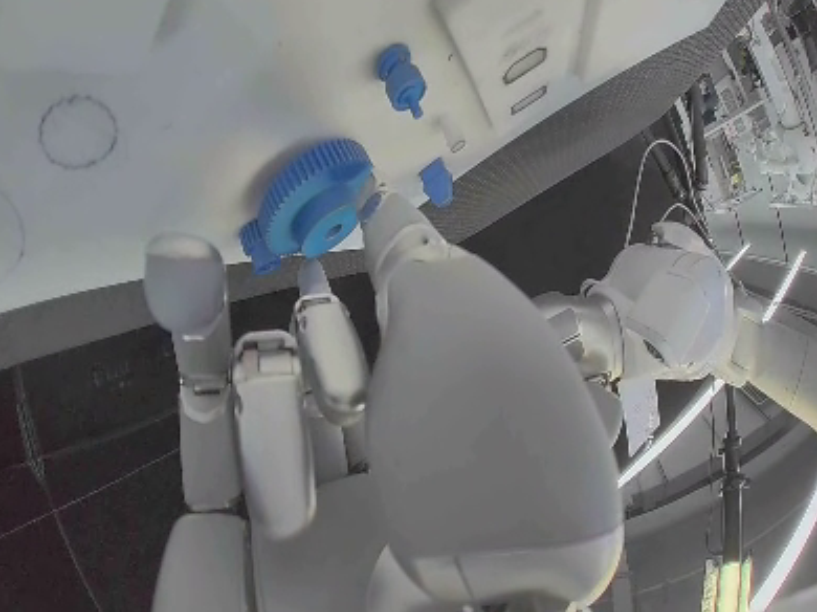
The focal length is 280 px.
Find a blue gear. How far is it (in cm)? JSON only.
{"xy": [311, 208], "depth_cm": 12.0}
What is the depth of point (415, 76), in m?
0.086
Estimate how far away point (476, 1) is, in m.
0.068
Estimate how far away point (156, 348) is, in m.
0.539
